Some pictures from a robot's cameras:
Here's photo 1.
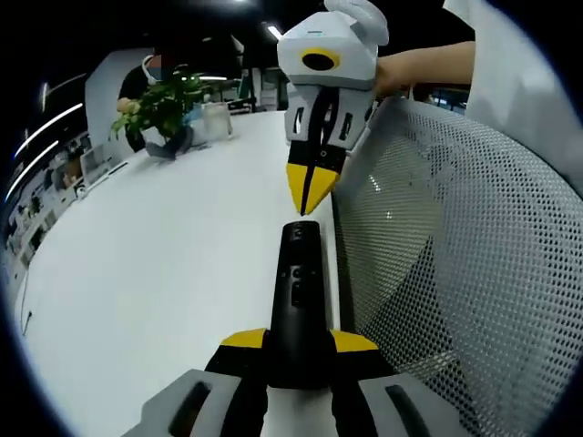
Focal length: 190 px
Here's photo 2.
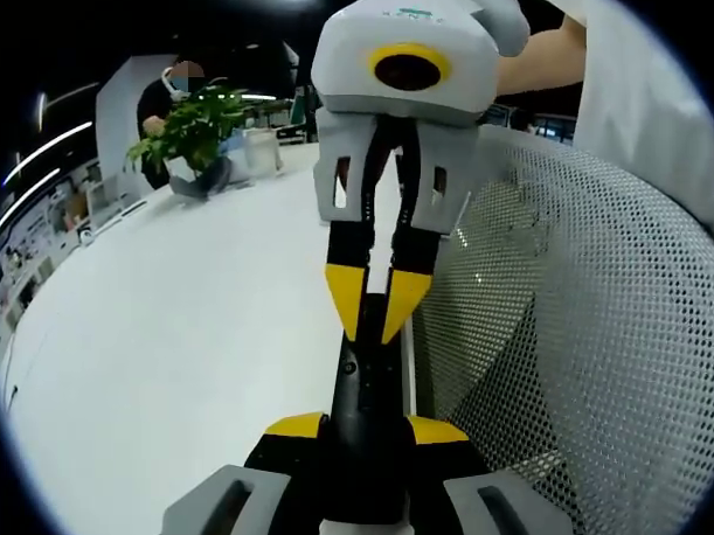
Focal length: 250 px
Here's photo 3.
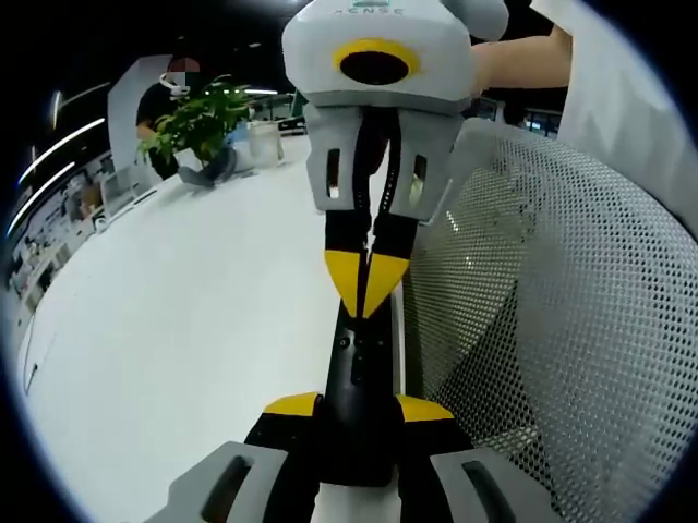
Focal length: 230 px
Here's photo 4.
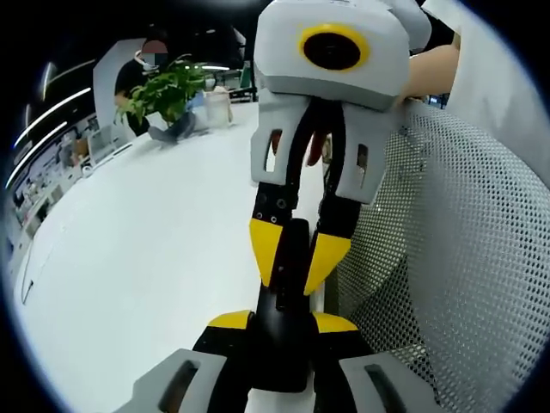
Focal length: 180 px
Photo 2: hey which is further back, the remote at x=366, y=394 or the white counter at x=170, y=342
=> The white counter
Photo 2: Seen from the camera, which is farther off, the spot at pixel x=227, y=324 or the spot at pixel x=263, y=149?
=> The spot at pixel x=263, y=149
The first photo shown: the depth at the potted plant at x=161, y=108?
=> Approx. 386 millimetres
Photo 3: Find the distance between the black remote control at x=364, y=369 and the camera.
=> Approx. 126 millimetres
